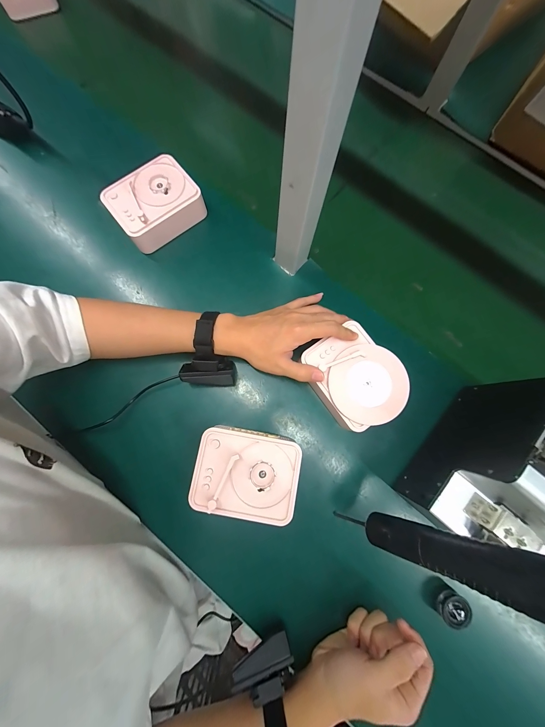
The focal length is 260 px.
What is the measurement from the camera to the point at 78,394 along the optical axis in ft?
1.203

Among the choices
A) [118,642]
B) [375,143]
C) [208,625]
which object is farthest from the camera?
[375,143]

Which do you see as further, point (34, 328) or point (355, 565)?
point (355, 565)

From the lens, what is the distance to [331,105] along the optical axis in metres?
0.191

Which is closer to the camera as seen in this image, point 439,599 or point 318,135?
point 318,135

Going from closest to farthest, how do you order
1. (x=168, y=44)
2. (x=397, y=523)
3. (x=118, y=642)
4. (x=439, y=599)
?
(x=118, y=642), (x=397, y=523), (x=439, y=599), (x=168, y=44)

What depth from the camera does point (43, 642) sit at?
0.156m

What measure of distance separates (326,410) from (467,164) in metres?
0.553

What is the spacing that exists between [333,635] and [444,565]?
200mm

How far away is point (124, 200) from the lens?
0.371m

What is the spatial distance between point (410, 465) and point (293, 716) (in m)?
0.286

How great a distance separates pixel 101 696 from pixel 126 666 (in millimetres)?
27

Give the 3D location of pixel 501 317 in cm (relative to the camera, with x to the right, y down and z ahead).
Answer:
(38.6, -7.7, 43.2)

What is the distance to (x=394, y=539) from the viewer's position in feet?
0.847

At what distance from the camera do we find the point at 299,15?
0.505ft

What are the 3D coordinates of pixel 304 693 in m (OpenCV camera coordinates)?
(0.033, 0.338, 0.262)

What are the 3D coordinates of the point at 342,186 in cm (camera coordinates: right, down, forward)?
(12.1, -30.5, 44.1)

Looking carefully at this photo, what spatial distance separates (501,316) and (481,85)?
48.6 cm

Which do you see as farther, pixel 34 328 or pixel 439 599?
pixel 439 599

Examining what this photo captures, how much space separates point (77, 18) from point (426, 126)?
27.83 inches

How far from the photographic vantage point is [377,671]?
0.803 ft

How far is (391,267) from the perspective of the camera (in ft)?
1.418

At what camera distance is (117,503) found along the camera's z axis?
0.302 m
